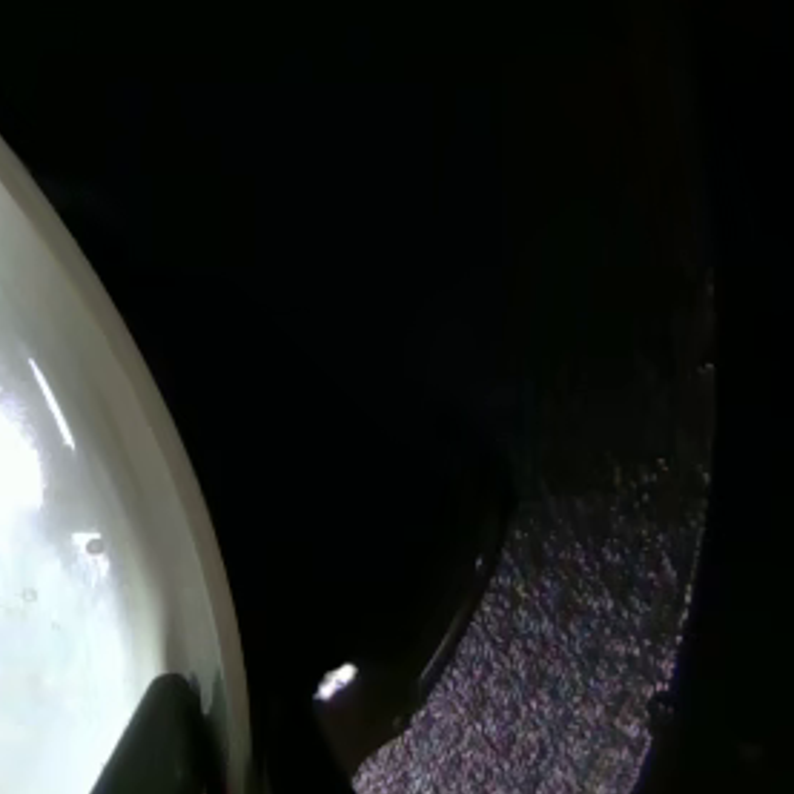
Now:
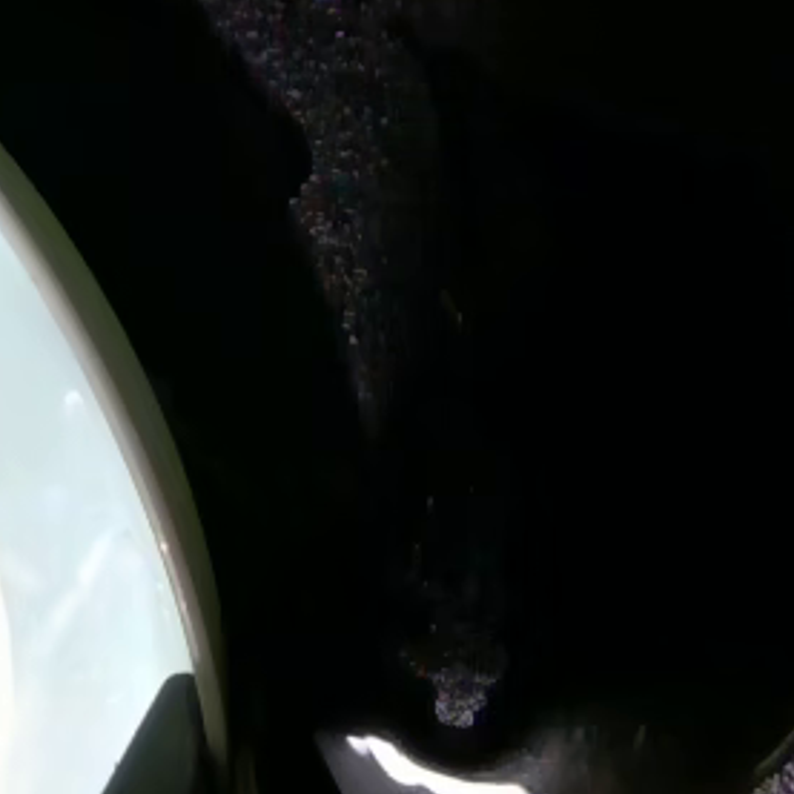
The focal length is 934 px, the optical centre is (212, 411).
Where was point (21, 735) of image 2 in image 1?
out of view
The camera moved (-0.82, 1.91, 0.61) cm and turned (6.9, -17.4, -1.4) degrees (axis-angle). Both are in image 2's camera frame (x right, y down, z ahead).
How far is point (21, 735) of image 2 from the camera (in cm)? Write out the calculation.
In image 1: out of view, so can't triangulate
Depth: about 11.5 cm
